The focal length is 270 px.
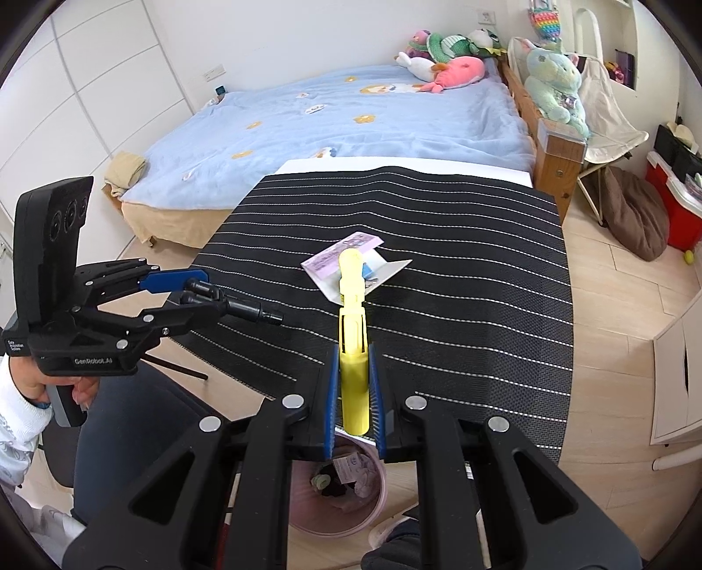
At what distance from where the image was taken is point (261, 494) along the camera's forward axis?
0.144 feet

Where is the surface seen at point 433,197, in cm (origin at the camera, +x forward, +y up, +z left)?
(28.2, 9.7, -9.2)

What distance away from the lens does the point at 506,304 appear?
18.7 centimetres

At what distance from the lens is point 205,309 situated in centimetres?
15.6

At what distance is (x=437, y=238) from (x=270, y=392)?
20.0cm

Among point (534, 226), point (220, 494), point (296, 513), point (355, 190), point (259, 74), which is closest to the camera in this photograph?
point (220, 494)

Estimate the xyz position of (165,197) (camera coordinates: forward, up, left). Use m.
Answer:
(0.779, 0.317, 0.677)

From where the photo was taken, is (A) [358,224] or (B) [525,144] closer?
(A) [358,224]

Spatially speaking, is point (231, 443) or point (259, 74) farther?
point (259, 74)

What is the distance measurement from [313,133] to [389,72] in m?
0.755

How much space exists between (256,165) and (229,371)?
1.822 feet

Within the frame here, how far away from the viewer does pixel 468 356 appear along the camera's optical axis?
0.172m

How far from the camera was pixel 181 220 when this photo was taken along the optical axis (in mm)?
823

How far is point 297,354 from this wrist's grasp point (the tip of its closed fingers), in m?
0.090

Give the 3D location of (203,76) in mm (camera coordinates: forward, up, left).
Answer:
(1415, 1653, 1170)

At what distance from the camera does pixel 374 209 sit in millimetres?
284

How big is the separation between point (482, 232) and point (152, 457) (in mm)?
432

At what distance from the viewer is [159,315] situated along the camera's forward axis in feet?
0.435

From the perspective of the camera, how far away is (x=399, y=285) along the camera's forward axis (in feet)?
0.732

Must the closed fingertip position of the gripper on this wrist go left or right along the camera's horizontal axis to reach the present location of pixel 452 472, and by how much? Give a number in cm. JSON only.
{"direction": "right", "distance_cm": 2.3}

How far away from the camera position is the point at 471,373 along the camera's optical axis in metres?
0.164

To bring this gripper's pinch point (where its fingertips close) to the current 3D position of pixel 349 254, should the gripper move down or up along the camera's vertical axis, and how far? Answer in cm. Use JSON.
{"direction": "up", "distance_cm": 5.2}

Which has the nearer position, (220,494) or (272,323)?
(220,494)

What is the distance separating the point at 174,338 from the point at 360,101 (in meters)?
0.940

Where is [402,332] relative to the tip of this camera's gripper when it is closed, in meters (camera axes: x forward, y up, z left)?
(0.068, 0.001, -0.037)

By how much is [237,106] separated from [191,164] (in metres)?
0.857

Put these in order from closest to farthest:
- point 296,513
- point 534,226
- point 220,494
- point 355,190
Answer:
point 220,494 < point 534,226 < point 355,190 < point 296,513
